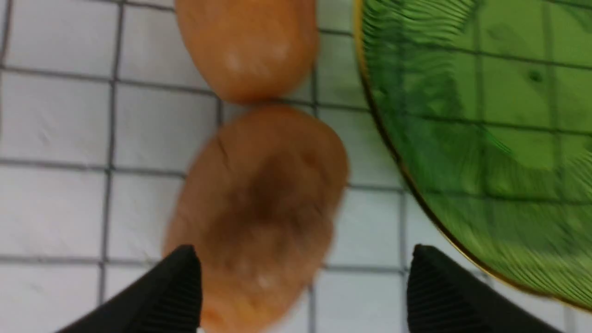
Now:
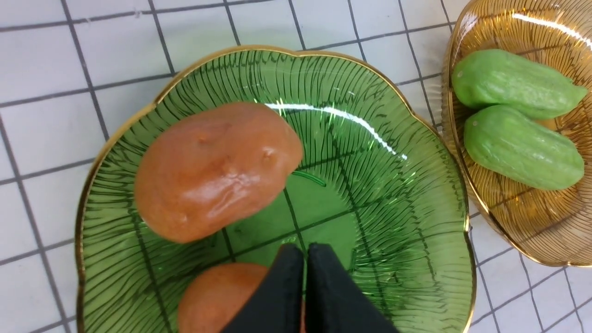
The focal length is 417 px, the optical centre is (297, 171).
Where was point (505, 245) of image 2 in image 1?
out of view
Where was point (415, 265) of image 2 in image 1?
out of view
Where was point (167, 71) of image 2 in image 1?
out of view
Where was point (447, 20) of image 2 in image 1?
out of view
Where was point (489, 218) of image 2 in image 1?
out of view
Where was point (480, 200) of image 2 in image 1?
out of view
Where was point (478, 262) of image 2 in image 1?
out of view
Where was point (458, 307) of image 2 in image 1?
out of view
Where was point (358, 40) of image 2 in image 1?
out of view
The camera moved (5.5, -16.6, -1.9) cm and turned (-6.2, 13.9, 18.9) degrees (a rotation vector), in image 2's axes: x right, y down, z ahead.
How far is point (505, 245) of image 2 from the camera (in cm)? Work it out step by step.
Match in image 1: out of view, so can't triangulate
Depth ≈ 35.9 cm
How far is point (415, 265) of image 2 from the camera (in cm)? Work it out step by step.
Match in image 1: out of view, so can't triangulate
Depth ≈ 30.9 cm
